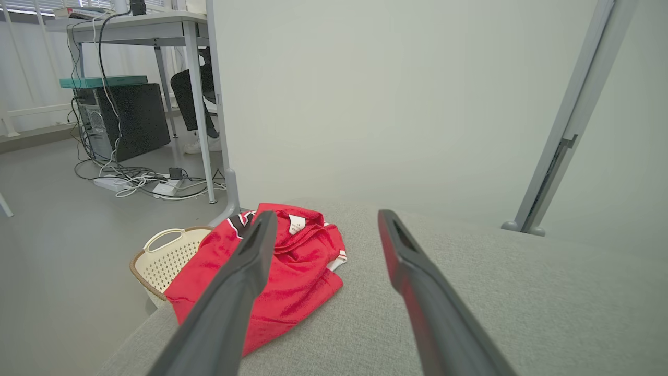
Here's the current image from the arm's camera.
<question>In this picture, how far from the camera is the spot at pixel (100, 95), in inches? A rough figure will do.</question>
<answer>About 59 inches.</answer>
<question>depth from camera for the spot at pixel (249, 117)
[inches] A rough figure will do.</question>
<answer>About 35 inches.</answer>
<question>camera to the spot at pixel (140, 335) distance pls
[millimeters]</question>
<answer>About 241 millimeters.</answer>
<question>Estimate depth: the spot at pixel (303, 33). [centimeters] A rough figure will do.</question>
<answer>About 72 centimeters.</answer>
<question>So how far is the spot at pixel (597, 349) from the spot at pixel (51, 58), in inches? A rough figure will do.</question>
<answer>About 128 inches.</answer>
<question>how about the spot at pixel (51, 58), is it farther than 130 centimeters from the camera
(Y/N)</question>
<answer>Y.</answer>
